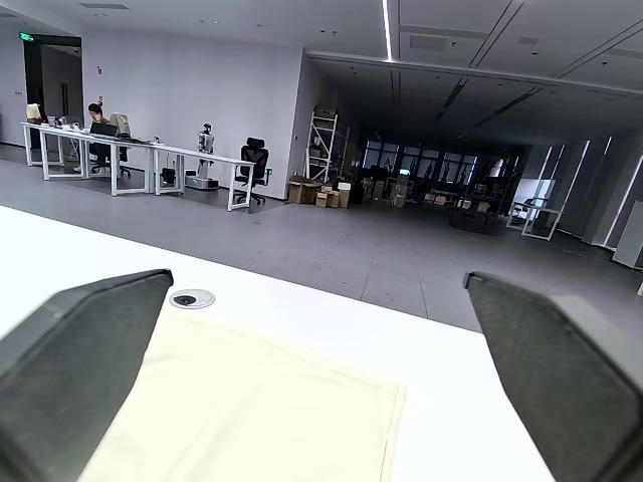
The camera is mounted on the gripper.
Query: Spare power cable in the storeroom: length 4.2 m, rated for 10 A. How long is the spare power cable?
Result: The spare power cable is 4.2 m long.
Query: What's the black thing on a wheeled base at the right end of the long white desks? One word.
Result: Chair
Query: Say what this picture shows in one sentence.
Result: A wrist or gripper camera looks over a white table with a cream cloth on it, with a large, mostly empty office space behind.
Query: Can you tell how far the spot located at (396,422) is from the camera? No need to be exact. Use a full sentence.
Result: The depth of the spot located at (396,422) is 0.29 meters.
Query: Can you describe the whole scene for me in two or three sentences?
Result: Two dark gripper fingers frame a white tabletop that has a pale cream cloth and a round grommet on it. Beyond it is a big open room with a grey floor, where someone sits at white desks on the left. Cardboard boxes and a shelf stand near the middle, and the back of the room is dim.
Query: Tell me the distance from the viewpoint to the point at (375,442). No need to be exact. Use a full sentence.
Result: The point at (375,442) appears at a camera distance of 0.26 meters.
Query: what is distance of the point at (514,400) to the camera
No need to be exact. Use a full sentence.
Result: The distance between the camera and the point at (514,400) comes out to 0.07 meters.
